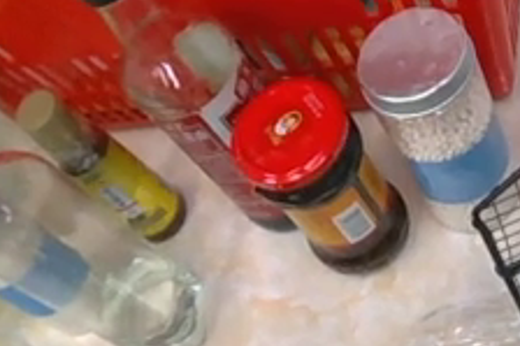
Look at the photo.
**To keep a tool well away from the red-lidded jar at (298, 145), on which side of the gold-collared bottle at (107, 170) should it wait, left or right in the image?**
left

**Cropping away the lower part of the picture bit by bit, which of the gold-collared bottle at (107, 170) or the metal lid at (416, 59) is the last to remain?**
the metal lid

**Zoomed in at the top of this image and scrolling down, which of the metal lid or the gold-collared bottle at (107, 170) comes into view first?**
the metal lid

**If the arm on the image's right takes whichever of the two is further right, which does it take, the gold-collared bottle at (107, 170) or the metal lid?**
the metal lid

**Shifting my gaze from the red-lidded jar to the metal lid in this shot, do my eyes move left or right?**
right

